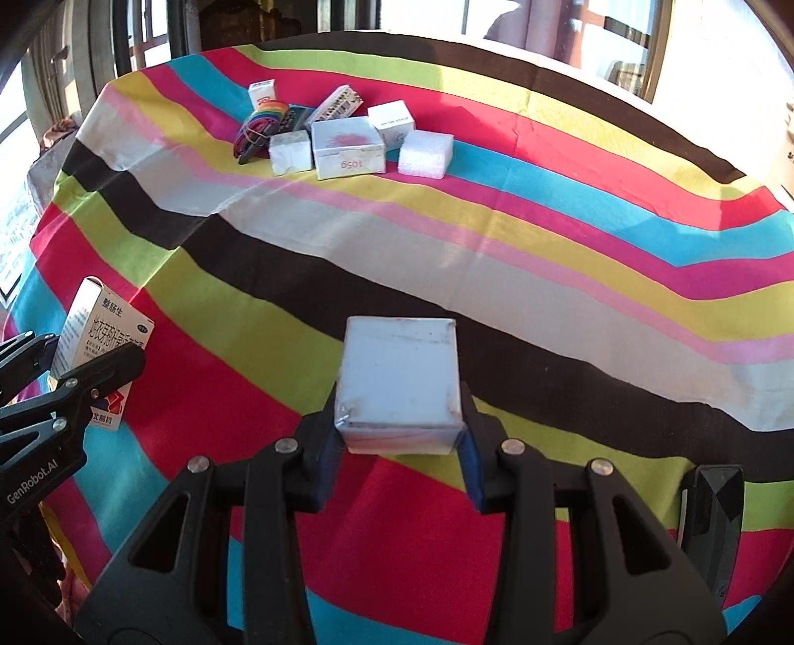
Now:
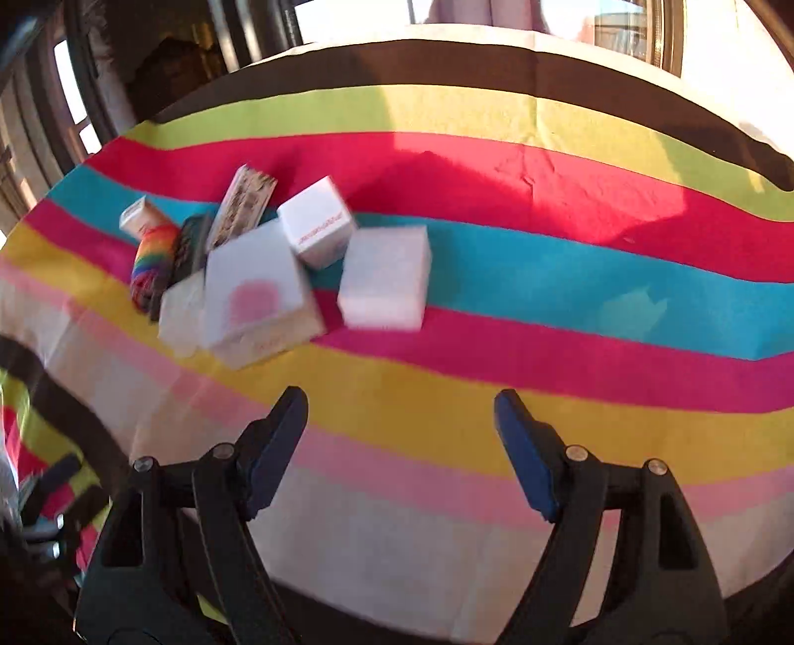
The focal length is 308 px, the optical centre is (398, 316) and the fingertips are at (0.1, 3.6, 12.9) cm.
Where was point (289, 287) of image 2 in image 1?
[374, 138]
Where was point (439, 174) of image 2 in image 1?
[465, 119]
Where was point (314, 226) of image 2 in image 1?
[391, 119]
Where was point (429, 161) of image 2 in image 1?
[460, 111]
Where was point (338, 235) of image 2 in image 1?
[402, 129]
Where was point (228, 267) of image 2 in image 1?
[330, 127]
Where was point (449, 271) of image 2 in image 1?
[461, 162]
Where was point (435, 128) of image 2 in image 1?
[467, 95]
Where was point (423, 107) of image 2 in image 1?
[463, 83]
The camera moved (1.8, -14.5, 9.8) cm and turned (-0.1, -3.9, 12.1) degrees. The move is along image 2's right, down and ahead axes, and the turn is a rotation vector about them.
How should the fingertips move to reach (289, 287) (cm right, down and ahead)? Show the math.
Same point in image 1: (374, 138)
Lens distortion: too large to triangulate
Estimated depth ≈ 15.5 cm
Right of the camera ≈ -5.7 cm
Down from the camera ≈ -1.5 cm
Offset = (right, down, depth) - fingertips = (-5.7, -1.5, 15.5) - (0.1, 3.6, 12.9) = (-5.8, -5.1, 2.6) cm
Between the fingers? no
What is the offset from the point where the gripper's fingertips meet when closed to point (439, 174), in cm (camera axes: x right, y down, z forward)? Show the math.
Same point in image 1: (465, 119)
Lens distortion: too large to triangulate
Estimated depth ≈ 20.1 cm
Right of the camera ≈ 3.0 cm
Down from the camera ≈ -10.1 cm
Offset = (right, down, depth) - fingertips = (3.0, -10.1, 20.1) - (0.1, 3.6, 12.9) = (2.9, -13.7, 7.2) cm
Between the fingers? no
